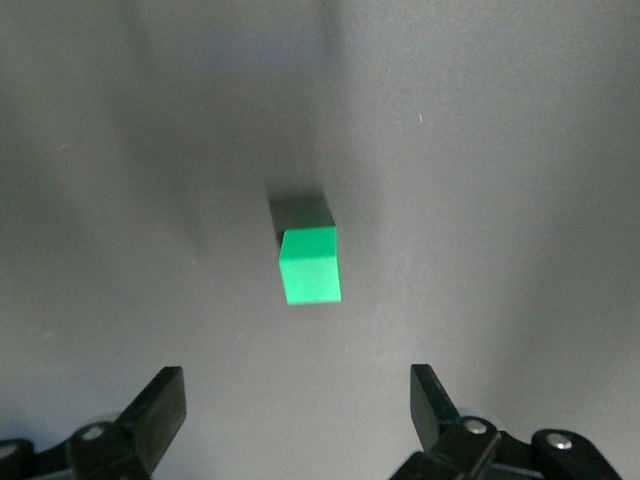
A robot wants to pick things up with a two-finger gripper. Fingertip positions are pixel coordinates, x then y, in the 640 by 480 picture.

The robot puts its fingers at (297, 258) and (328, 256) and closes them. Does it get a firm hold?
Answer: No

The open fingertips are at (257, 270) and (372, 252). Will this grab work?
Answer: Yes

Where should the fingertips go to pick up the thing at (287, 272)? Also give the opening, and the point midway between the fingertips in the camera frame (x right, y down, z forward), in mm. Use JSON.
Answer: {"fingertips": [[271, 260], [355, 254]], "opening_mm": 57, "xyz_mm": [-7, 9, 260]}

